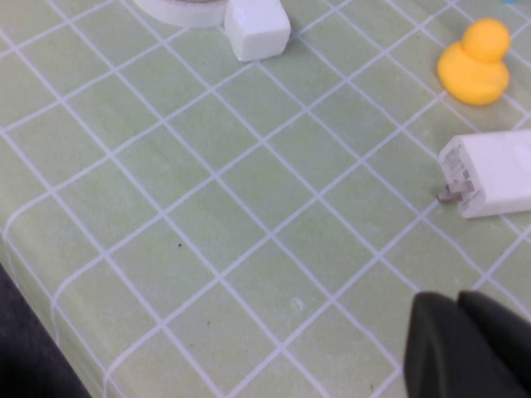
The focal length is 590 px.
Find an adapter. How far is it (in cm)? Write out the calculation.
Location: (486, 166)
Edge pixels: (484, 133), (484, 215)
Size in pixels = 215 − 133 = 82 px
True size ≈ 5.0 cm
Distance = focal length × true size ÷ size in pixels = 590 × 5.0 ÷ 82 = 36.0 cm
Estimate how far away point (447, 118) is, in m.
0.400
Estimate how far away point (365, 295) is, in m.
0.329
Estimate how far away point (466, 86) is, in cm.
39.5
